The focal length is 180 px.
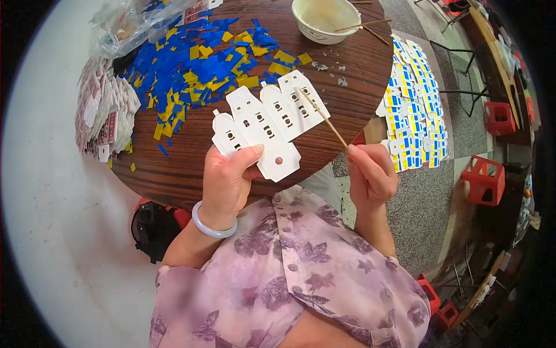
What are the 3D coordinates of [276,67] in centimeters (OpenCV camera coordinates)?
(0.4, -18.3, 27.9)

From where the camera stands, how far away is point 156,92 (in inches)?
11.68

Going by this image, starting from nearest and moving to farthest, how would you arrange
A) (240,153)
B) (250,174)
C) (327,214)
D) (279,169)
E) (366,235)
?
1. (240,153)
2. (279,169)
3. (250,174)
4. (366,235)
5. (327,214)

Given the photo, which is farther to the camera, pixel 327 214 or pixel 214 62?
pixel 327 214

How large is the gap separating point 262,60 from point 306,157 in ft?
0.637

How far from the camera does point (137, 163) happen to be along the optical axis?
0.322 meters

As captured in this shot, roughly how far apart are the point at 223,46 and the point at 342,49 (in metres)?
0.230

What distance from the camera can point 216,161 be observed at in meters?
0.221

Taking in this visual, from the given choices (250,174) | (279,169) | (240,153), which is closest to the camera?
(240,153)

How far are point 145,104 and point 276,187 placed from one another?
33.9cm

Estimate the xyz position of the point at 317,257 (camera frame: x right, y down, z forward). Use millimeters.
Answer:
(64, 128, 236)

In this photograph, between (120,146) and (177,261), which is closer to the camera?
(177,261)

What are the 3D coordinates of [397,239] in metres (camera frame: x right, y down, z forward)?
(0.925, 0.516, 1.034)

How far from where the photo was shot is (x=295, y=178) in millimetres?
298

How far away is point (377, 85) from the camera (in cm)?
26.9

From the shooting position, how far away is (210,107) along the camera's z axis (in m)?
0.294

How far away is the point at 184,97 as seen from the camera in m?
0.294

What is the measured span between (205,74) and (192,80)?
29mm

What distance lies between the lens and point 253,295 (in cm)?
17.5

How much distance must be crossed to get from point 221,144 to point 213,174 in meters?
0.042

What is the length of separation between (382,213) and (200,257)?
0.322m

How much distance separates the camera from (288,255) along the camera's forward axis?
23.9 cm

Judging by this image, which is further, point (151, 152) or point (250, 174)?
point (151, 152)
